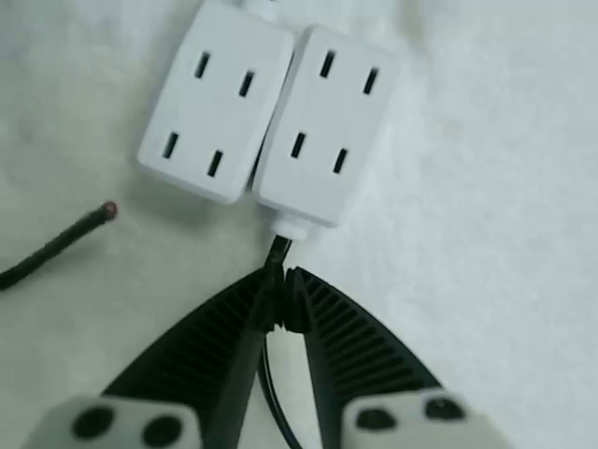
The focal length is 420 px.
What width must the gripper clear to close on the twin sockets? Use m. 0.027
How long is the twin sockets at its longest point? Use m. 0.047
For this image, determine the depth of the twin sockets. Use m. 0.111
